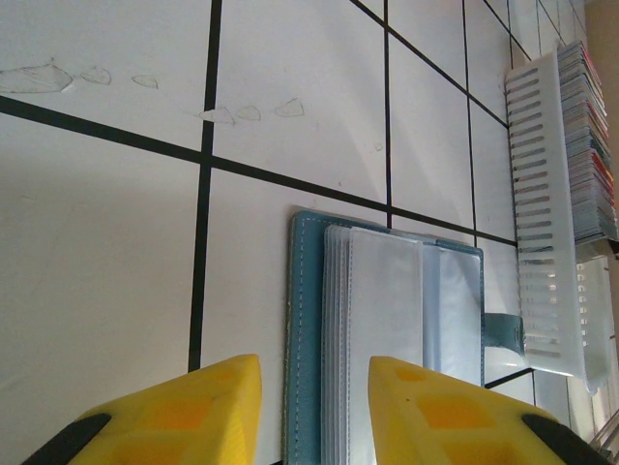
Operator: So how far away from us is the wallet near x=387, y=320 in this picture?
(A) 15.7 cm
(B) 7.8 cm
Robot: (A) 15.7 cm
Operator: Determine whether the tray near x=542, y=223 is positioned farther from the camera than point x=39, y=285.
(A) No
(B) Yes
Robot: (B) Yes
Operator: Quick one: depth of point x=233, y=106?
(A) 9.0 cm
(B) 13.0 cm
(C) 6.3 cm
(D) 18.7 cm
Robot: (B) 13.0 cm
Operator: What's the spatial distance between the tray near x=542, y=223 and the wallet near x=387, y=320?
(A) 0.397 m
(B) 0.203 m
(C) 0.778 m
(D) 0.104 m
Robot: (B) 0.203 m
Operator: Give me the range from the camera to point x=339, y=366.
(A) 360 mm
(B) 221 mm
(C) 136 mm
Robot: (C) 136 mm
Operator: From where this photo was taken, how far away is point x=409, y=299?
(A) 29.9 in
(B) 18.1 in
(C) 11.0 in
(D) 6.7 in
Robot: (D) 6.7 in
